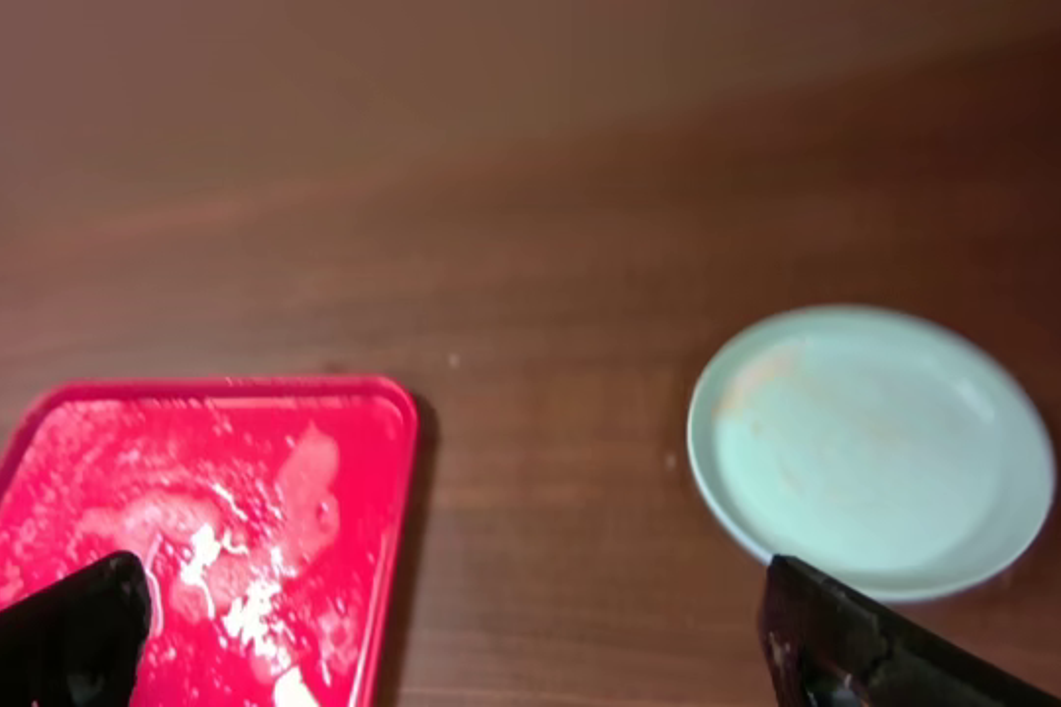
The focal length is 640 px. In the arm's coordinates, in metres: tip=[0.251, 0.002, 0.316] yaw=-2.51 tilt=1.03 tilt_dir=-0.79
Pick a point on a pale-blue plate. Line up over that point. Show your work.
Pale-blue plate: at (871, 450)
Spot straight below the gripper: below the picture
Error right in the picture ≈ 0.187 m
Error up in the picture ≈ 0.144 m
Picture right, in the arm's axes = (cos(yaw), sin(yaw)) = (cos(-2.51), sin(-2.51)) = (-0.807, -0.590)
Picture up, in the arm's axes = (-sin(yaw), cos(yaw)) = (0.590, -0.807)
Move = error right × picture right + error up × picture up = 0.187 × (-0.807, -0.590) + 0.144 × (0.590, -0.807) = (-0.066, -0.227) m
Goal = tip + move = (0.251, 0.002) + (-0.066, -0.227) = (0.185, -0.225) m
Length of the move = √((-0.066)² + (-0.227)²) = 0.236 m
Already lined up (within 0.02 m)? 0.236 ≥ 0.02, so no
